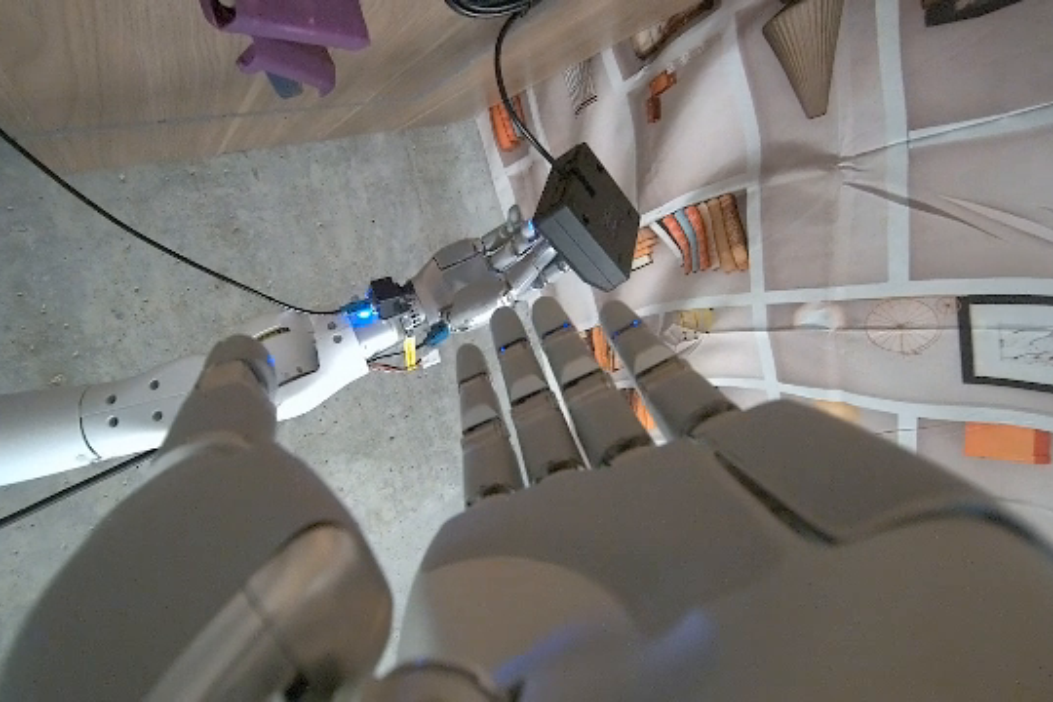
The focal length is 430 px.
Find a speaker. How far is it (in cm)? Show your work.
Pixel: (585, 215)
Edges: (550, 170), (627, 275)
Size in the image = √((627 − 550)² + (275 − 170)²) = 130 px
Real size ≈ 10.8 cm
Distance = focal length × real size ÷ size in the image = 430 × 10.8 ÷ 130 = 35.7 cm
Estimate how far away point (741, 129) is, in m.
0.60
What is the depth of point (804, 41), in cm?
50.5
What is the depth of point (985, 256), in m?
0.46
